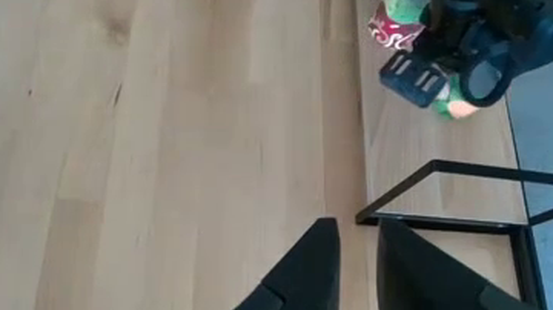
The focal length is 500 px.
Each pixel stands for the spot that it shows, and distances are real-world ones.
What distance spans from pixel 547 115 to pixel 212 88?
1743 mm

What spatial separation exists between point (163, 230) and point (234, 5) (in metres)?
0.310

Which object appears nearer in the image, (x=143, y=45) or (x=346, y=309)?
(x=346, y=309)

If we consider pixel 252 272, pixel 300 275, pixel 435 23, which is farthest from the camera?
pixel 252 272

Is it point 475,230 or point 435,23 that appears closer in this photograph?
point 435,23

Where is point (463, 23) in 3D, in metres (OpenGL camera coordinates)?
(0.163, 0.115, -0.426)

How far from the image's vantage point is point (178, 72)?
59.3cm

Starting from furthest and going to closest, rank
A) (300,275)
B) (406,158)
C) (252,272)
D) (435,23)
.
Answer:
(406,158)
(252,272)
(435,23)
(300,275)

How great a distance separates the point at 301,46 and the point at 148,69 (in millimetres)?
197

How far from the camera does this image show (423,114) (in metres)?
0.597

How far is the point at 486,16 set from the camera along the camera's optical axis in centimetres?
40.2

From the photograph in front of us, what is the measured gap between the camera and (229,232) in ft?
1.751

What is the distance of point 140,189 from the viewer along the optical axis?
53.0 cm

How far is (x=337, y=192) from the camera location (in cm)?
58.0

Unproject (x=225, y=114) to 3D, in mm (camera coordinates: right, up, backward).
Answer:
(-59, 48, -586)

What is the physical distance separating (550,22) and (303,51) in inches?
13.91

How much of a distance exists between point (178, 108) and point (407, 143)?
0.879ft

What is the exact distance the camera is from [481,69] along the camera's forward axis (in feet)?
1.457

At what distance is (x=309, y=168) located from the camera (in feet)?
1.916

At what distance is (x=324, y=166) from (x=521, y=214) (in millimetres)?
240

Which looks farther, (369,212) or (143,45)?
(143,45)

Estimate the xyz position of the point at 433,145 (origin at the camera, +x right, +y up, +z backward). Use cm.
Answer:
(18.8, 1.2, -58.3)

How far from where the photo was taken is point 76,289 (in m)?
0.479
